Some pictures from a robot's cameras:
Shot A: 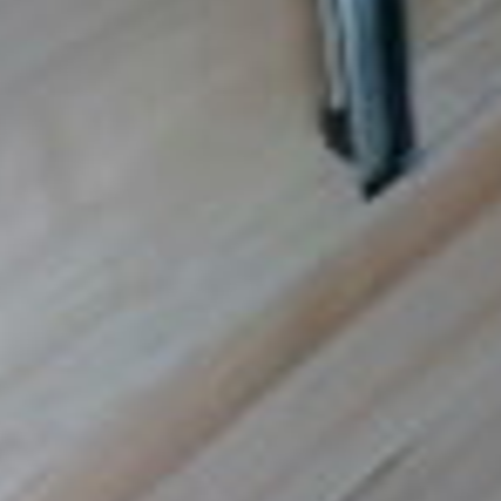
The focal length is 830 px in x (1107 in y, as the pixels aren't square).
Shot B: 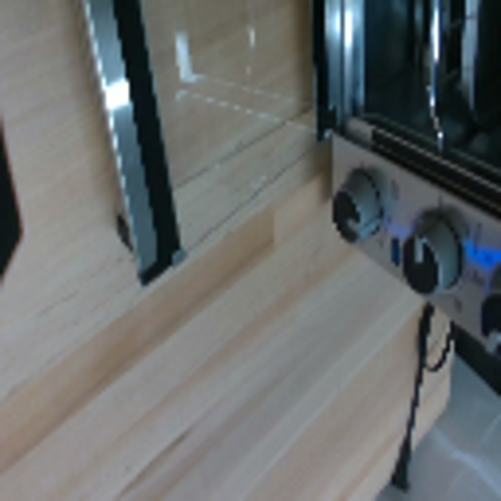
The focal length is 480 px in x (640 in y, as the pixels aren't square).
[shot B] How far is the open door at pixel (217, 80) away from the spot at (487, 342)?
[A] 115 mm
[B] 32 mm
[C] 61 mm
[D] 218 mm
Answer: [D] 218 mm
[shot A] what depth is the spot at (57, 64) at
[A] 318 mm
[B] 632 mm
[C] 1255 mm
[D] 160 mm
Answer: [A] 318 mm
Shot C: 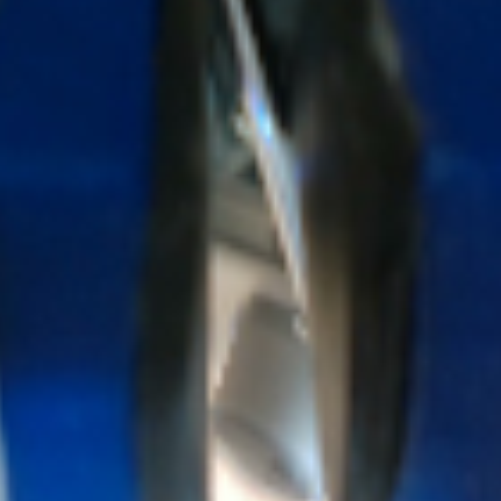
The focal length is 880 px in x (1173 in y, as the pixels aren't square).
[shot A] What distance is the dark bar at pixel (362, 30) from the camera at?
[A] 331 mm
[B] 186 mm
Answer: [A] 331 mm
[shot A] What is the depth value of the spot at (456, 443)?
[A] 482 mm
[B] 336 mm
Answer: [A] 482 mm
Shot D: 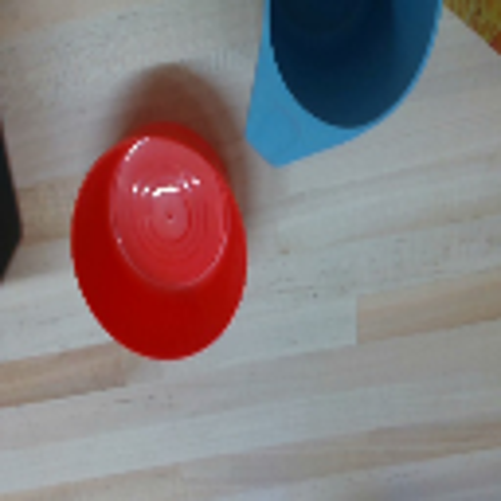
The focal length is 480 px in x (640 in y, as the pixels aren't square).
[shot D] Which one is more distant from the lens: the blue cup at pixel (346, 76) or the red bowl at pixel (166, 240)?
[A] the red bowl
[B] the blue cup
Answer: [A] the red bowl
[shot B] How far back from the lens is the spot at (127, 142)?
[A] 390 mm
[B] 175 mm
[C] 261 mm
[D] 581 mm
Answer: [C] 261 mm
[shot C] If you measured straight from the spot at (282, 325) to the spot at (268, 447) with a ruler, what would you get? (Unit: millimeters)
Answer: 21 mm
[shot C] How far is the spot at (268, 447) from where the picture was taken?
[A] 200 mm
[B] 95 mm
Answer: [A] 200 mm
